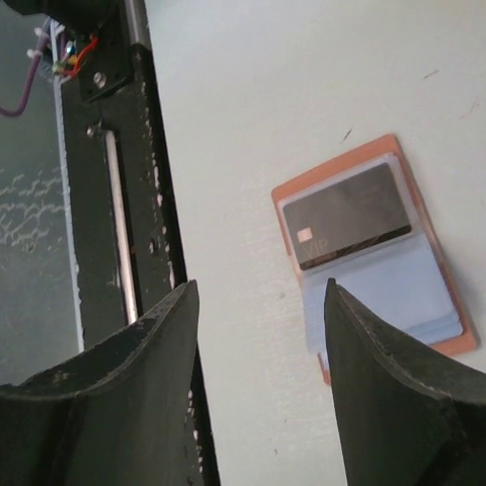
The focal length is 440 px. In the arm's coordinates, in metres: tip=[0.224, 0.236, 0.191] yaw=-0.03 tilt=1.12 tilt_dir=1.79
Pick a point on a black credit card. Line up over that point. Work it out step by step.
Black credit card: at (348, 217)
Where the gripper would land: (377, 305)
Offset right in the image ≈ -0.015 m
Offset up in the image ≈ 0.063 m
Image right, in the arm's axes = (cos(yaw), sin(yaw)) = (cos(-0.03), sin(-0.03)) = (1.000, -0.030)
Image up, in the arm's axes = (-sin(yaw), cos(yaw)) = (0.030, 1.000)
Move = offset right × image right + offset up × image up = -0.015 × (1.000, -0.030) + 0.063 × (0.030, 1.000) = (-0.013, 0.063) m
Goal = tip + move = (0.224, 0.236) + (-0.013, 0.063) = (0.211, 0.299) m
Length of the move = √((-0.013)² + 0.063²) = 0.064 m
Lined up before moving (within 0.02 m)? 0.064 ≥ 0.02, so no
